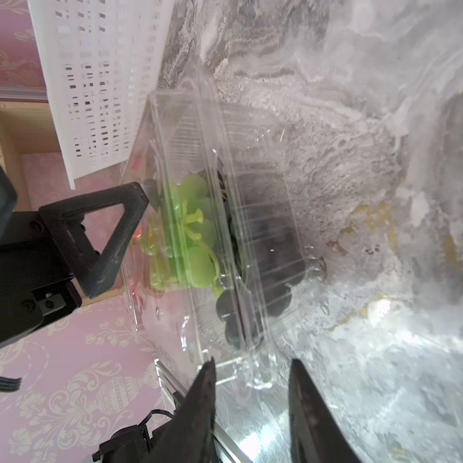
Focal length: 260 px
fingertips to the white basket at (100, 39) (millimetres) = 249
